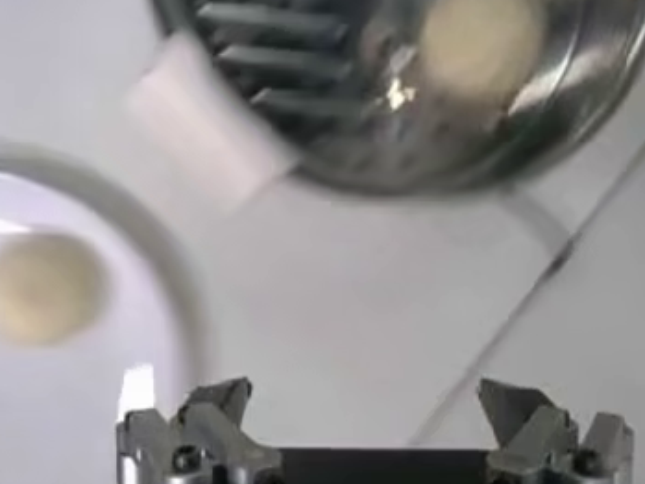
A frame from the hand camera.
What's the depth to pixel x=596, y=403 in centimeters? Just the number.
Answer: 60.7
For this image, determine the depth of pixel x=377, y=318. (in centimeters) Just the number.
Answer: 54.4
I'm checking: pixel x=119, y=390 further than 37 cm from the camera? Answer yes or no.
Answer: yes
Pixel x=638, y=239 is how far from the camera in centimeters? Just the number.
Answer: 60.5
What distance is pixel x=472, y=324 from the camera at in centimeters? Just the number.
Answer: 56.7
